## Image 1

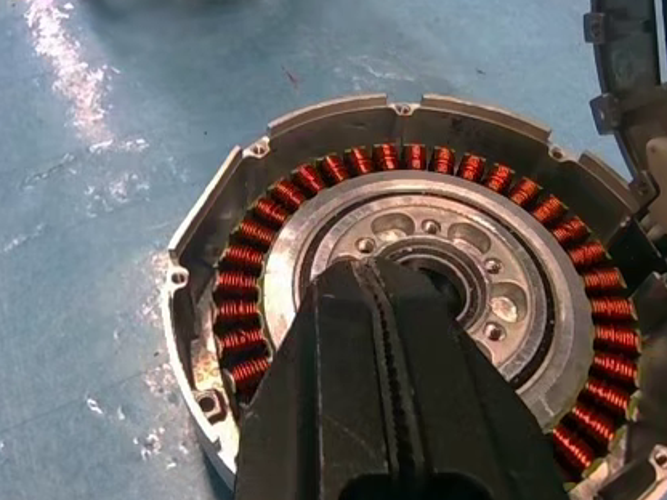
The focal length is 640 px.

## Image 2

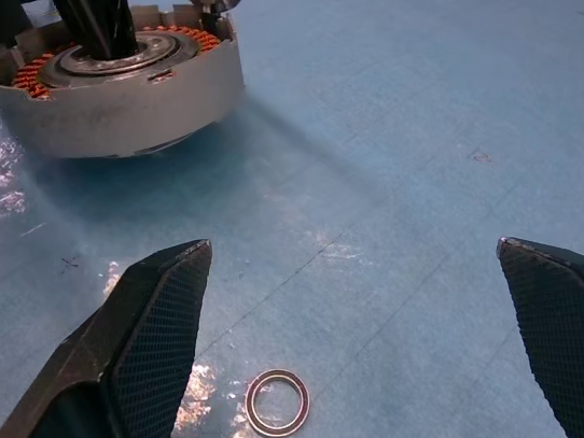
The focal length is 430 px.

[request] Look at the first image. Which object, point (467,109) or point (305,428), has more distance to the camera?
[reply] Point (467,109).
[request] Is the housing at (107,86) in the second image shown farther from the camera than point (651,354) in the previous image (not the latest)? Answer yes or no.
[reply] Yes.
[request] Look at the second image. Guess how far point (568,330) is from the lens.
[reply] 75 millimetres.
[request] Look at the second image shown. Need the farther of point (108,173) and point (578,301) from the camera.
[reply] Point (108,173).
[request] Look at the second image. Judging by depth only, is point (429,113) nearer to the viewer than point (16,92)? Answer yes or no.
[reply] No.
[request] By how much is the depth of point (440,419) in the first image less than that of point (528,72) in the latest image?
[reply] 210 millimetres.
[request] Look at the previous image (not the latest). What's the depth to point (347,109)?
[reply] 141 millimetres.
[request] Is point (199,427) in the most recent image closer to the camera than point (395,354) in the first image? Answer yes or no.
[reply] No.
